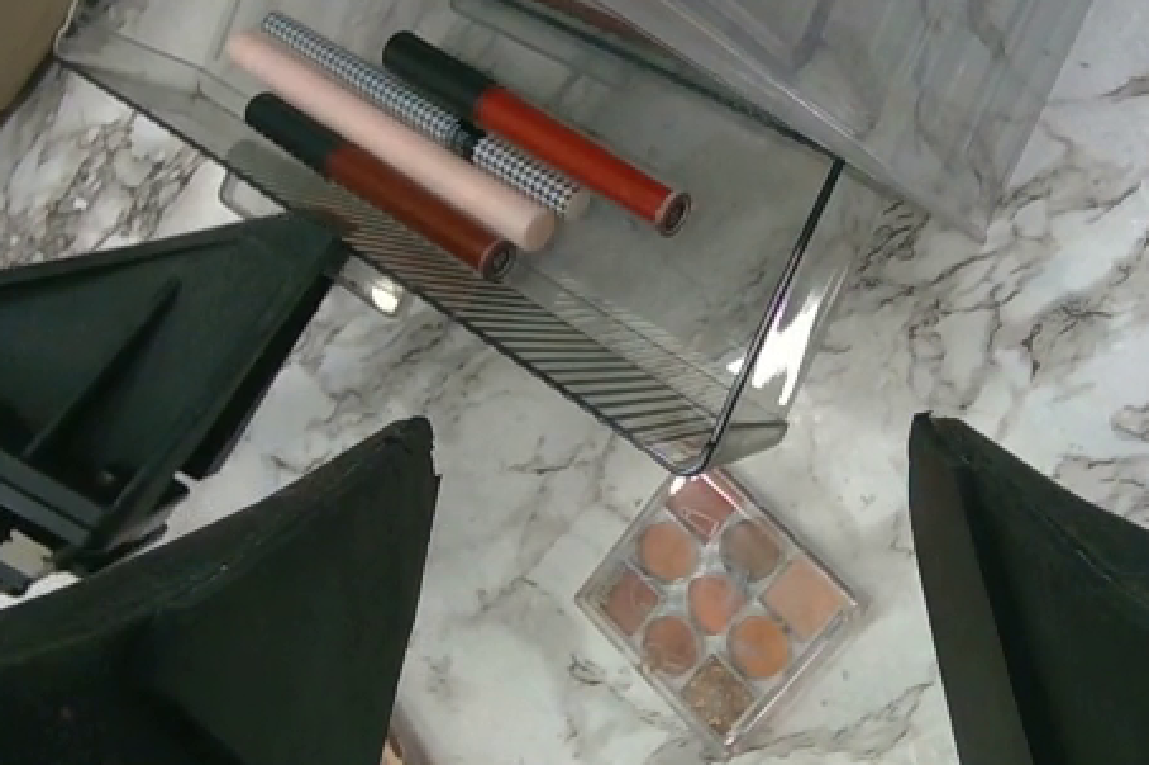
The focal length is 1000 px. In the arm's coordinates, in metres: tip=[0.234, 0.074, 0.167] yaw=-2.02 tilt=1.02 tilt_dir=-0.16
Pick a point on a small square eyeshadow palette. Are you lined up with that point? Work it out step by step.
Small square eyeshadow palette: pixel (725, 614)
Spot straight below the gripper: (926, 423)
Error right in the picture: about -0.064 m
Error up in the picture: about -0.059 m
Picture right, in the arm's axes = (cos(yaw), sin(yaw)) = (cos(-2.02), sin(-2.02)) = (-0.434, -0.901)
Picture up, in the arm's axes = (-sin(yaw), cos(yaw)) = (0.901, -0.434)
Move = error right * picture right + error up * picture up = -0.064 * (-0.434, -0.901) + (-0.059) * (0.901, -0.434) = (-0.025, 0.083) m
Target = tip + move = (0.234, 0.074) + (-0.025, 0.083) = (0.209, 0.157) m
Distance to move = sqrt((-0.025)^2 + 0.083^2) = 0.087 m
Lined up (within 0.02 m)? 0.087 >= 0.02, so no
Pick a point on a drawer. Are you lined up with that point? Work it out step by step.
Drawer: pixel (682, 338)
Spot straight below the gripper: (926, 423)
Error right in the picture: about -0.078 m
Error up in the picture: about 0.028 m
Picture right, in the arm's axes = (cos(yaw), sin(yaw)) = (cos(-2.02), sin(-2.02)) = (-0.434, -0.901)
Picture up, in the arm's axes = (-sin(yaw), cos(yaw)) = (0.901, -0.434)
Move = error right * picture right + error up * picture up = -0.078 * (-0.434, -0.901) + 0.028 * (0.901, -0.434) = (0.059, 0.058) m
Target = tip + move = (0.234, 0.074) + (0.059, 0.058) = (0.293, 0.132) m
Distance to move = sqrt(0.059^2 + 0.058^2) = 0.083 m
Lined up (within 0.02 m)? 0.083 >= 0.02, so no
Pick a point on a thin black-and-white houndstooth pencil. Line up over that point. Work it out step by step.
Thin black-and-white houndstooth pencil: pixel (355, 72)
Spot straight below the gripper: (926, 423)
Error right in the picture: about -0.148 m
Error up in the picture: about 0.105 m
Picture right, in the arm's axes = (cos(yaw), sin(yaw)) = (cos(-2.02), sin(-2.02)) = (-0.434, -0.901)
Picture up, in the arm's axes = (-sin(yaw), cos(yaw)) = (0.901, -0.434)
Move = error right * picture right + error up * picture up = -0.148 * (-0.434, -0.901) + 0.105 * (0.901, -0.434) = (0.159, 0.088) m
Target = tip + move = (0.234, 0.074) + (0.159, 0.088) = (0.393, 0.162) m
Distance to move = sqrt(0.159^2 + 0.088^2) = 0.182 m
Lined up before the move (within 0.02 m)? 0.182 >= 0.02, so no
